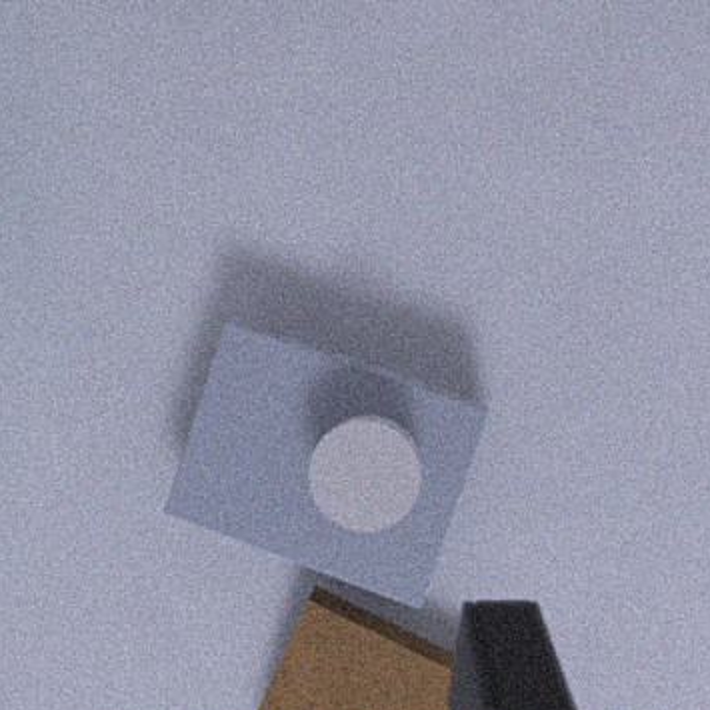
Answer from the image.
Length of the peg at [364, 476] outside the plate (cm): 2
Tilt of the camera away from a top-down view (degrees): 5
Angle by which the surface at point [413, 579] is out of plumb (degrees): 90
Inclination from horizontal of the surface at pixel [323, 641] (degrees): 17
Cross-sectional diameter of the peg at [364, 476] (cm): 3
